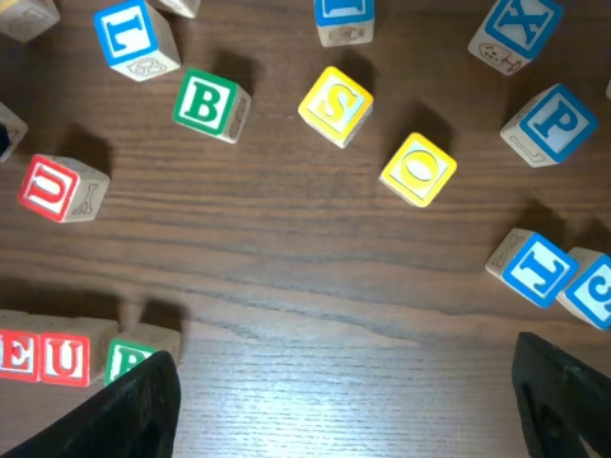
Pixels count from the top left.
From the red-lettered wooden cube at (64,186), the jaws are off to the right as seen in the photo.
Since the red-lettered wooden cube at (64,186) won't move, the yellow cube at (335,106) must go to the left in the image to meet it.
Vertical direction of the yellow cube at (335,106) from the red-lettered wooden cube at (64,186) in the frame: up
